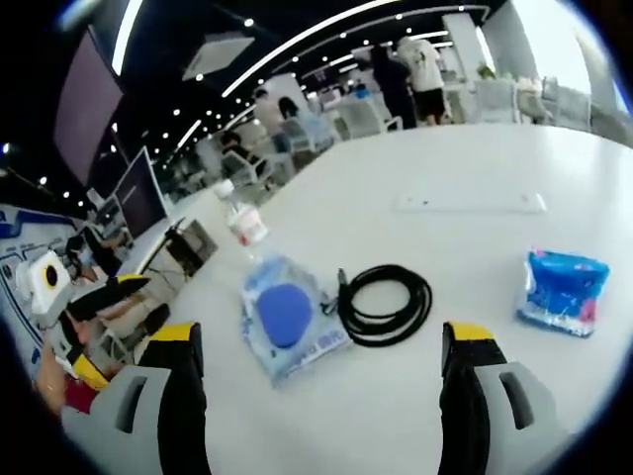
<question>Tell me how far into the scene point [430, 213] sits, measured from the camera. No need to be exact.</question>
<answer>32 cm</answer>
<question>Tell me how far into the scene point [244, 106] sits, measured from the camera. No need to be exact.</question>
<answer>447 cm</answer>
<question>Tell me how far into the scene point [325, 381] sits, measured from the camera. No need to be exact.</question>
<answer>18 cm</answer>
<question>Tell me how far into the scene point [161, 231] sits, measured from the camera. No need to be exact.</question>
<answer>45 cm</answer>
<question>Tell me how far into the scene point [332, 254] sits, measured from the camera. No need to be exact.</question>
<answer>34 cm</answer>
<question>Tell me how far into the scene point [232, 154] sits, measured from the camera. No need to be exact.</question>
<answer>232 cm</answer>
